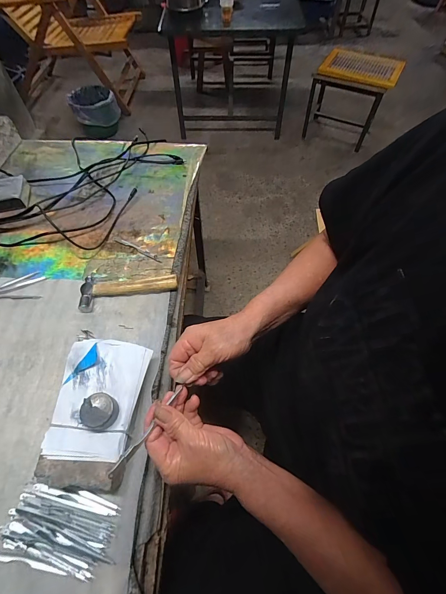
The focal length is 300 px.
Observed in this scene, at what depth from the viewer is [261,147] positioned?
1.49 metres

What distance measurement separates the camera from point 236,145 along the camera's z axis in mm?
1493

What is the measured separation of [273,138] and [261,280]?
83.5 centimetres

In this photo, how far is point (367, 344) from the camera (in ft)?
0.80

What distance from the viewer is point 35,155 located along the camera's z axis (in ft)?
2.20

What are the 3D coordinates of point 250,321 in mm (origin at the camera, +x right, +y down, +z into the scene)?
(31, 28, 341)

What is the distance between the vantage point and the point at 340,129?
1444mm

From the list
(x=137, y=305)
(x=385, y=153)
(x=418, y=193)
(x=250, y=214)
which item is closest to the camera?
(x=418, y=193)

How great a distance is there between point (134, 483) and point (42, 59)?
2.28 m

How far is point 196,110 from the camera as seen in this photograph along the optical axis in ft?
5.09

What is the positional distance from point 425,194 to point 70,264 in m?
0.51

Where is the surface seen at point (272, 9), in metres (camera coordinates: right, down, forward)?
(0.182, -1.047, 1.076)

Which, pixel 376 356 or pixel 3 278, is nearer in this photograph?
pixel 376 356

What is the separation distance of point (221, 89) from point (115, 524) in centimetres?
198.3

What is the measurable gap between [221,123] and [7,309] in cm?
143.6

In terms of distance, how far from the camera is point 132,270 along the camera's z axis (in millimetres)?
513

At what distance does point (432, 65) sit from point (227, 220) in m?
1.42

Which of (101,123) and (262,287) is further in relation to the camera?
(101,123)

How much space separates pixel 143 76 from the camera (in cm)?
172.6

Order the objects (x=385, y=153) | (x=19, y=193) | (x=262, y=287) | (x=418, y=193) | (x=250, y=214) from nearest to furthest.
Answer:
1. (x=418, y=193)
2. (x=385, y=153)
3. (x=19, y=193)
4. (x=262, y=287)
5. (x=250, y=214)

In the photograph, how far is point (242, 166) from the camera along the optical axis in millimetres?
1422

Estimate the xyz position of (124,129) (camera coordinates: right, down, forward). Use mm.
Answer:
(-523, -891, 1573)

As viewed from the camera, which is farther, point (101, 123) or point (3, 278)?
point (101, 123)
